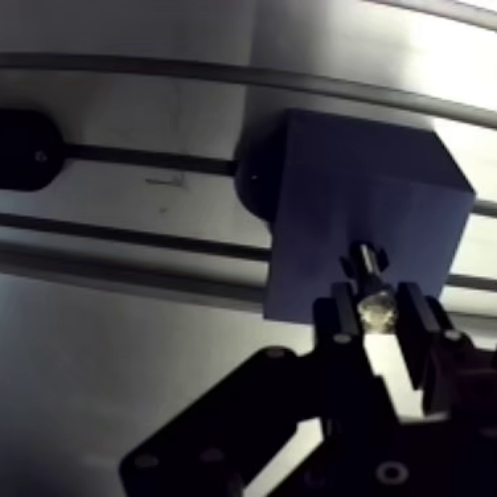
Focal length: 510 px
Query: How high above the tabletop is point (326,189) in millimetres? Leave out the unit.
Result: 73
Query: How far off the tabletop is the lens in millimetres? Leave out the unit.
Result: 241
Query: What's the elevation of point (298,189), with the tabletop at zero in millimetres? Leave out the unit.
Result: 73
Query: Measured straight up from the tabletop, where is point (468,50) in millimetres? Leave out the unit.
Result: 0
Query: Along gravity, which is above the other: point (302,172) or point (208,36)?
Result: point (302,172)
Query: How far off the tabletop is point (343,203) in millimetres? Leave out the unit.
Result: 72
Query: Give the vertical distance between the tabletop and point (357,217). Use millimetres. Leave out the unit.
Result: 72
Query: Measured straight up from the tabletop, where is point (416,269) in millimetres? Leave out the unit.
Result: 72
